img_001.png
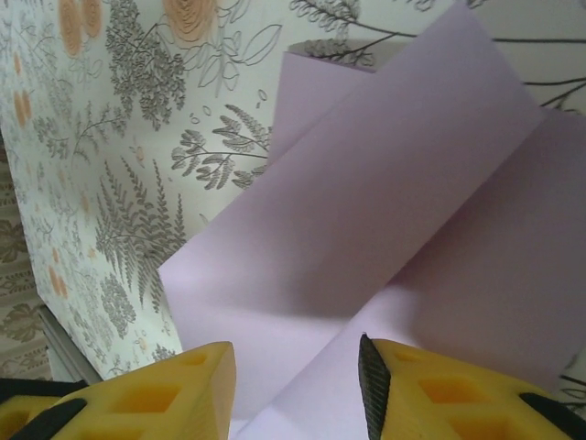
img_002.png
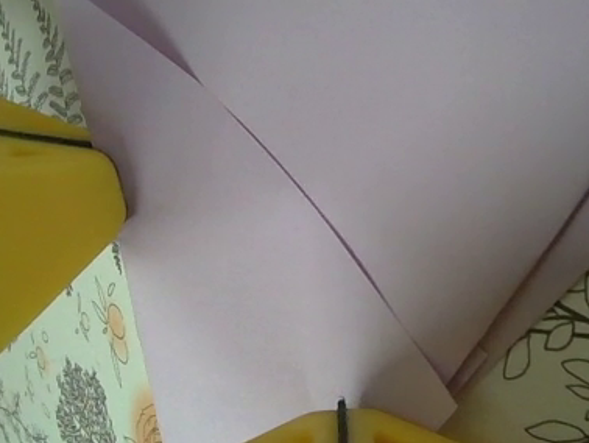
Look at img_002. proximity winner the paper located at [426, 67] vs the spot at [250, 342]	the paper located at [426, 67]
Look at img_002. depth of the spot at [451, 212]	80 mm
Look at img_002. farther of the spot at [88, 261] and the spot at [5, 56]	the spot at [5, 56]
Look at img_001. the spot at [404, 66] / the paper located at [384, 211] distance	34 mm
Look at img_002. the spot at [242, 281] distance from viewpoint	114 mm
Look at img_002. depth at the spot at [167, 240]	126 mm
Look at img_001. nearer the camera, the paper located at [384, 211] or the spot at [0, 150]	the paper located at [384, 211]
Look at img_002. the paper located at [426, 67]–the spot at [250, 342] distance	62 mm
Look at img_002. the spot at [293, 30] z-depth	96 mm
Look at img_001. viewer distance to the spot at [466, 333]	89 mm
